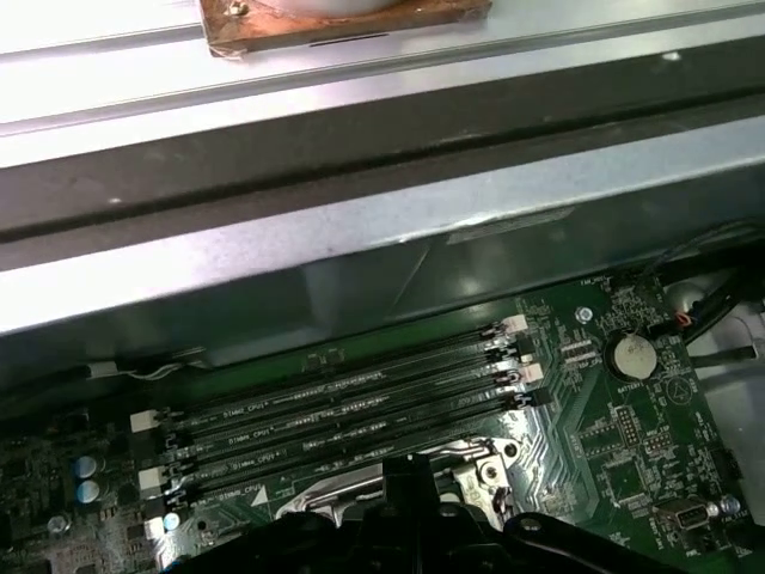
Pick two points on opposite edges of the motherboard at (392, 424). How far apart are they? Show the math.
Actual span ≈ 28.3 cm
Endpoints: (40, 426), (713, 423)
Span in pixels = √((713 − 40)² + (426 − 423)²) = 673 px
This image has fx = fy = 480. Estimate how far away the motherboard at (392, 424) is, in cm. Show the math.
Depth = focal length × actual span ÷ span in pixels = 480 × 28.3 ÷ 673 = 20.2 cm
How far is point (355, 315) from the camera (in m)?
0.161
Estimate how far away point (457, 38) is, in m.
0.266
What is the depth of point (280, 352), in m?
0.195
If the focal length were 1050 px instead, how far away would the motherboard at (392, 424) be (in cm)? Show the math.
Depth = focal length × actual span ÷ span in pixels = 1050 × 28.3 ÷ 673 = 44.2 cm
